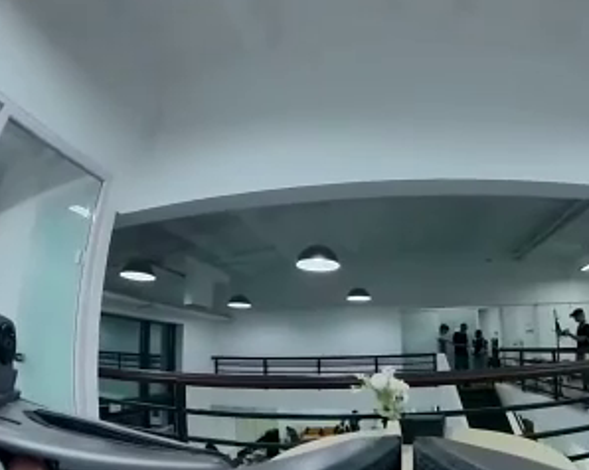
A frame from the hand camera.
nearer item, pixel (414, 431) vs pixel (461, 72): Pixel (414, 431)
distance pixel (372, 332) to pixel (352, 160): 4.32 m
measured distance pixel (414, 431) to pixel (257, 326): 5.45 m
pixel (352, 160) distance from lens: 1.79 m
